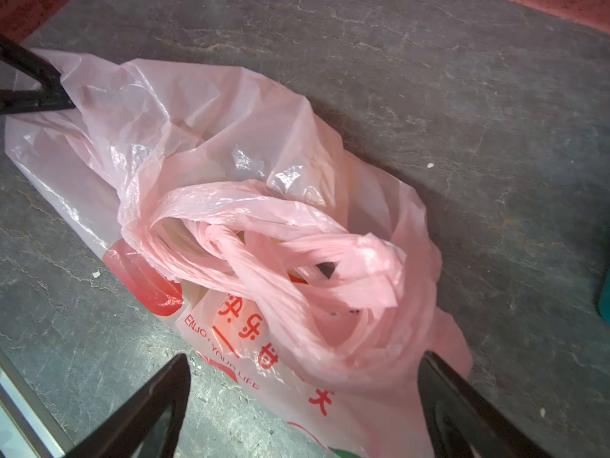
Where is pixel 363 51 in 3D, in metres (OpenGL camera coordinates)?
(0.082, 0.232, -0.353)

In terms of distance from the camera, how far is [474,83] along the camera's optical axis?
1.063 ft

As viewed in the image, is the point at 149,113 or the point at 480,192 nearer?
the point at 149,113

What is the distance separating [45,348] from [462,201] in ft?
1.549

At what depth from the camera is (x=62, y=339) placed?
270 mm

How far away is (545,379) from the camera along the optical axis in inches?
9.07

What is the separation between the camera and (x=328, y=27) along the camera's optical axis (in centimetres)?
37.1

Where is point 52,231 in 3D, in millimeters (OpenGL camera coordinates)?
(-312, -3, -309)

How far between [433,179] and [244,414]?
0.297 metres

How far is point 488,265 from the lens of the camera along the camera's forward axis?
0.856 ft

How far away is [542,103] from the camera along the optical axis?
30.9cm

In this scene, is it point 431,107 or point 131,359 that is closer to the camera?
point 131,359

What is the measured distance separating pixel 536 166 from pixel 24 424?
0.587m

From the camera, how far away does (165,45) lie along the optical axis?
387 mm

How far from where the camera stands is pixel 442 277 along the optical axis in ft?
0.855

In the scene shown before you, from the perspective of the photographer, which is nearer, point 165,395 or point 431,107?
point 165,395

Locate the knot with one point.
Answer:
[376,254]

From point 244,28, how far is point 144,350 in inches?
16.86
